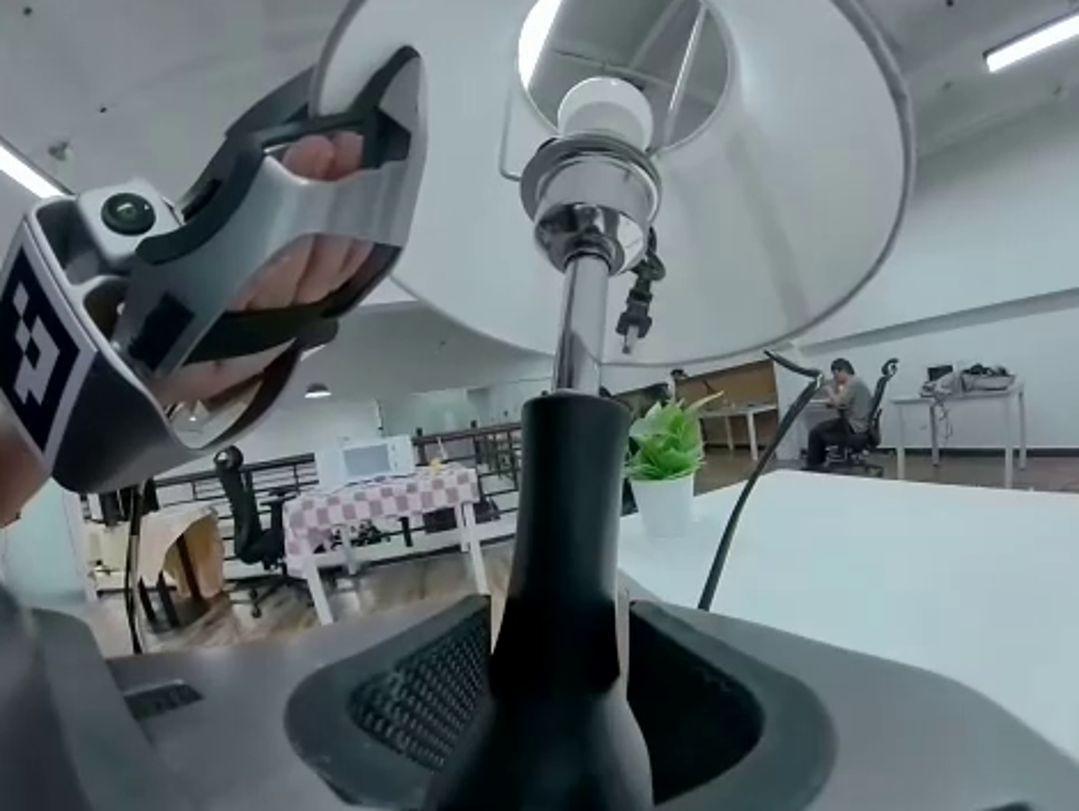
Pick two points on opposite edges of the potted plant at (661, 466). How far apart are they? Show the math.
Real size ≈ 23.0 cm
Endpoints: (648, 532), (676, 400)
Size in pixels = sqrt((676 - 648)^2 + (532 - 400)^2) = 135 px
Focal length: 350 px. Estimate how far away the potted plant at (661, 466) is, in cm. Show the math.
Distance = focal length * real size / size in pixels = 350 * 23.0 / 135 = 59.6 cm
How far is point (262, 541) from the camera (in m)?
1.831
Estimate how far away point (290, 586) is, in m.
2.195
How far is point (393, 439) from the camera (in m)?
2.082
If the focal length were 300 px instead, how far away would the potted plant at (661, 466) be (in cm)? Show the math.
Distance = focal length * real size / size in pixels = 300 * 23.0 / 135 = 51.1 cm
